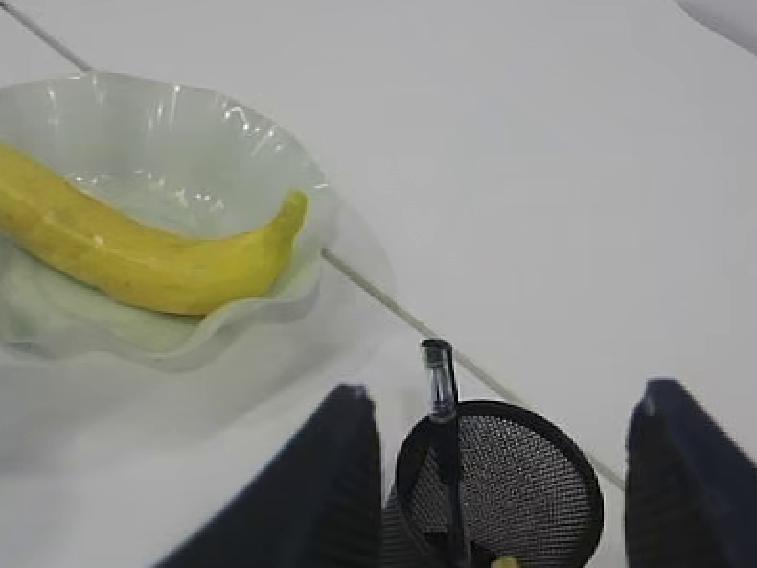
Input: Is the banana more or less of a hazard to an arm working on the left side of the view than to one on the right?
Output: More.
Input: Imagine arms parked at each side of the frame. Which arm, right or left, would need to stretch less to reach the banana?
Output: Left.
